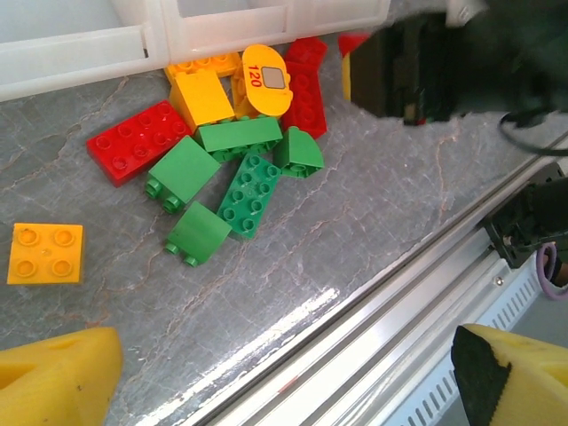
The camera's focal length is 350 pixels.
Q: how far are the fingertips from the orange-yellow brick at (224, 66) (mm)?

The fingertips are 251 millimeters from the orange-yellow brick at (224, 66).

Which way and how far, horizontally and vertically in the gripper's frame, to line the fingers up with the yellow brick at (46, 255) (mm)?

The in-plane displacement from the gripper axis to the yellow brick at (46, 255) amounts to 126 millimeters left and 27 millimeters down.

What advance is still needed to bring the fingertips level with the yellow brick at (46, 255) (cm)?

8.4 centimeters.

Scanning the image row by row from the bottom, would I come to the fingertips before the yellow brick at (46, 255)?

Yes.

